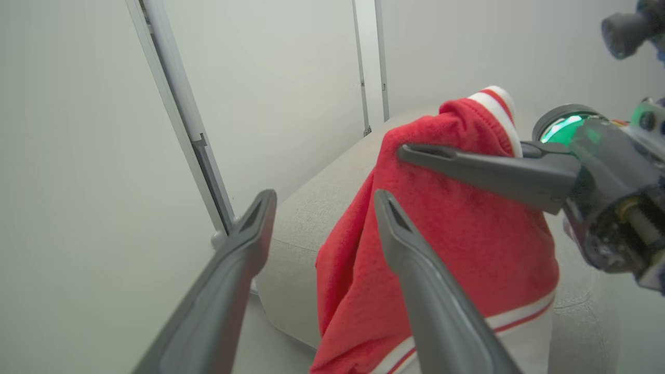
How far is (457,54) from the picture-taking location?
43.32 inches

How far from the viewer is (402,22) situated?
1169 mm

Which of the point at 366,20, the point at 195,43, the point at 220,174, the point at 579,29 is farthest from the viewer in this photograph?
the point at 366,20

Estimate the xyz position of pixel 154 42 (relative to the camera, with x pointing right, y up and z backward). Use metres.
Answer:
(-0.392, 0.299, -0.539)

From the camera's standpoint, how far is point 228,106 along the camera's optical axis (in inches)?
27.57

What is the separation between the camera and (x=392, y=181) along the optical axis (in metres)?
0.151

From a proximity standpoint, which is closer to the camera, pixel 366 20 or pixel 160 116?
pixel 160 116

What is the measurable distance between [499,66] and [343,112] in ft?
2.246

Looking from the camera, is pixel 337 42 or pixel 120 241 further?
pixel 337 42

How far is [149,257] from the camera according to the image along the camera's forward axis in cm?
54.6

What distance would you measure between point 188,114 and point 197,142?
69 mm

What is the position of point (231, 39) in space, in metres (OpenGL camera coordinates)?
(-0.277, 0.382, -0.685)

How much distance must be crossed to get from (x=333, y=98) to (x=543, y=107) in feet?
2.827

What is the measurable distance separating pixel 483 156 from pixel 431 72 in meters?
1.248

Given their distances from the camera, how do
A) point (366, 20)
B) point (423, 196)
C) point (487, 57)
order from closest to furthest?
point (423, 196) < point (487, 57) < point (366, 20)

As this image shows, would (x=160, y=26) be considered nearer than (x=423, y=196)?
No

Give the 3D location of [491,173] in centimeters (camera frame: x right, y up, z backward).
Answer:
(7.6, 0.3, -12.1)

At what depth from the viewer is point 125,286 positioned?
506 mm

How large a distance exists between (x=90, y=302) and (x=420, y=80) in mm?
1393

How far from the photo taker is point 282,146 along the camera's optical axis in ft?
2.992

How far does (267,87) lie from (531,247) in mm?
827

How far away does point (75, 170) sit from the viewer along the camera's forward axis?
42.7 centimetres

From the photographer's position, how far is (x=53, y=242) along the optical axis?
1.331 ft
